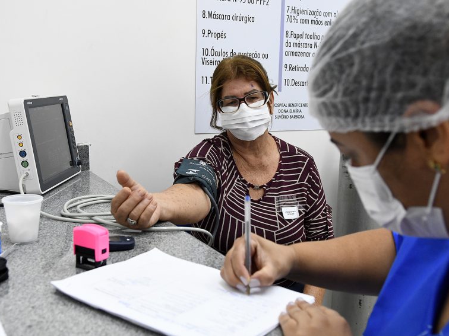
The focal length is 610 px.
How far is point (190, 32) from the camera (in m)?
1.527
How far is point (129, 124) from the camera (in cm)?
149.6
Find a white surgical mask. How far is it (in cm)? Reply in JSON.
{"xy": [393, 205], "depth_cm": 63.4}
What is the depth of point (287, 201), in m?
1.324
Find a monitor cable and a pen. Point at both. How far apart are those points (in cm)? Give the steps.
Monitor cable: pixel (108, 216), depth ~ 100.8 cm
Pen: pixel (247, 238), depth ~ 75.6 cm
Difference across the image ~ 22.0 cm
Depth difference = 100.8 - 75.6 = 25.2 cm
Straight-line distance = sqrt(difference across the image**2 + depth difference**2) = sqrt(22.0**2 + 25.2**2) = 33.5 cm
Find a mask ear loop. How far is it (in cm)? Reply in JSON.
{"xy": [435, 183], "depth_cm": 58.4}
